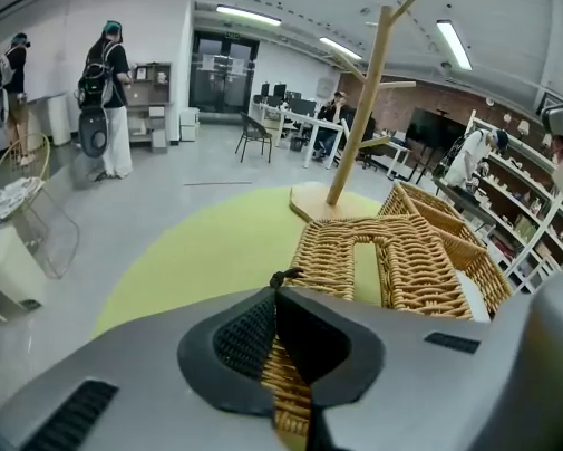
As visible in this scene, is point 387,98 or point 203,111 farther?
point 203,111

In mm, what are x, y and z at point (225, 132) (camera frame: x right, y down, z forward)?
(-1322, -2193, 3479)

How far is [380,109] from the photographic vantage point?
3595 millimetres

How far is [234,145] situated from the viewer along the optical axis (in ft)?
9.122

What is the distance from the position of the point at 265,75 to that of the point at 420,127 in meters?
4.281

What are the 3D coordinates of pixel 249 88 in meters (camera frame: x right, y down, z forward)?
(-0.908, -3.896, 3.831)

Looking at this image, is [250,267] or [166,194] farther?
[166,194]

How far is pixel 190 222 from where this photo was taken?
207 mm

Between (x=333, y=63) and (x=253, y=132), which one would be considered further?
(x=333, y=63)

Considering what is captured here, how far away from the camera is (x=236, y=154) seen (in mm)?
2430

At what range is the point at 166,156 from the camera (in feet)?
6.283

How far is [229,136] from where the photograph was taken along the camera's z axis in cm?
318.1

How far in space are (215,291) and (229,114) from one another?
5.401 metres

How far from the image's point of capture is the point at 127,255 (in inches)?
32.38

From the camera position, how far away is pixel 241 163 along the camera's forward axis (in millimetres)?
2202

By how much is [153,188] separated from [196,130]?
77.84 inches

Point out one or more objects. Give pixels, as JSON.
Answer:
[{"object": "lid", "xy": [362, 253]}]

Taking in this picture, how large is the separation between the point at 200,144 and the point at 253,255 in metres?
3.059
